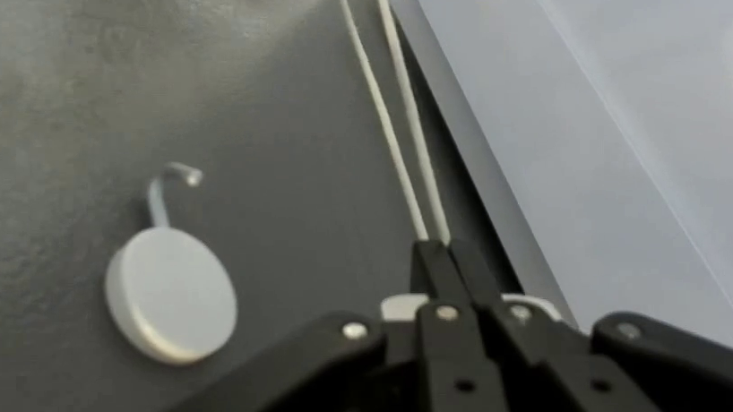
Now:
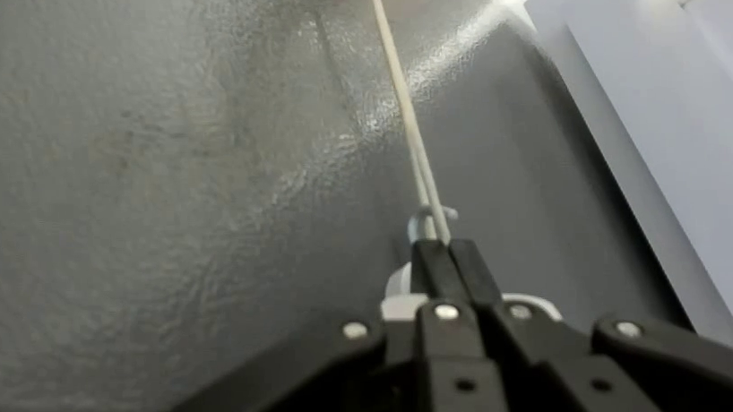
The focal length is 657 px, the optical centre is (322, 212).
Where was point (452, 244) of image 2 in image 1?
on the gripper
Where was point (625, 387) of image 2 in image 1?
on the gripper
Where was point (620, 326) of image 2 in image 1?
on the gripper
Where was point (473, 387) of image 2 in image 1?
on the gripper
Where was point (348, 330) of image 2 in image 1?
on the gripper
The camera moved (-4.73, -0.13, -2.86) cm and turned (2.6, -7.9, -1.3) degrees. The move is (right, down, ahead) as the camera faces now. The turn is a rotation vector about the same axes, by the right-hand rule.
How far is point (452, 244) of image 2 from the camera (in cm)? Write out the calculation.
Same point in image 1: it moves with the camera, so can't triangulate
Depth by eye ~ 16.3 cm
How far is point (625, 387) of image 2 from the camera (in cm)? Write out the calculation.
Same point in image 1: it moves with the camera, so can't triangulate
Depth by eye ~ 9.7 cm
